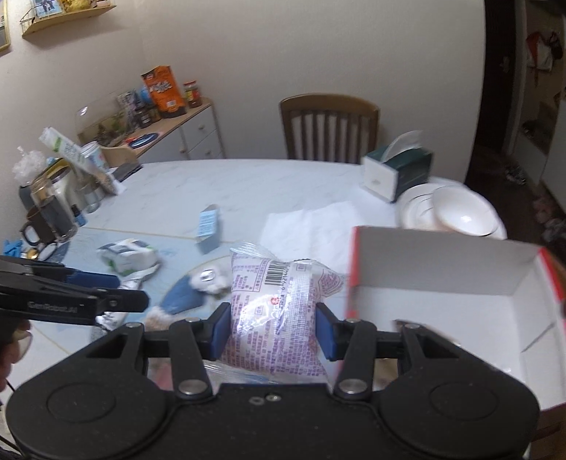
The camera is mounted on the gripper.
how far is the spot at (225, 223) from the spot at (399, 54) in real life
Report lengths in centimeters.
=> 101.7 centimeters
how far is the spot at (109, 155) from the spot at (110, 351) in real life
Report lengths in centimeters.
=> 97.7 centimeters
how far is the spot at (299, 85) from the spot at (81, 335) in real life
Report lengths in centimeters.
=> 120.0 centimeters
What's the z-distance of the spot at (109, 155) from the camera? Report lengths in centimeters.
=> 80.4 centimeters
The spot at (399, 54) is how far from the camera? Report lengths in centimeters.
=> 89.3 centimeters
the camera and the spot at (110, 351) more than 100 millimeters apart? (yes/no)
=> no
